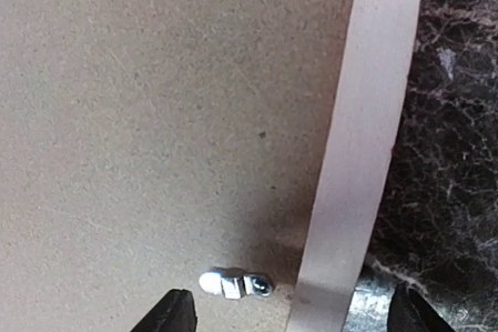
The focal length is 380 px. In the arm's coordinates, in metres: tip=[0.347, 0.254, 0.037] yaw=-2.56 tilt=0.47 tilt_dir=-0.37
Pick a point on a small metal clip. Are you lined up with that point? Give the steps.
Small metal clip: pixel (232, 282)
Going straight down, the gripper lands at: (299, 296)
Offset right in the picture ≈ -0.024 m
Offset up in the picture ≈ -0.002 m
Picture right, in the arm's axes = (cos(yaw), sin(yaw)) = (cos(-2.56), sin(-2.56)) = (-0.836, -0.549)
Picture up, in the arm's axes = (-sin(yaw), cos(yaw)) = (0.549, -0.836)
Move = offset right * picture right + offset up * picture up = -0.024 * (-0.836, -0.549) + (-0.002) * (0.549, -0.836) = (0.019, 0.015) m
New position = tip + move = (0.347, 0.254) + (0.019, 0.015) = (0.366, 0.269) m
Distance to move = sqrt(0.019^2 + 0.015^2) = 0.024 m
Lined up (within 0.02 m)? 0.024 >= 0.02, so no
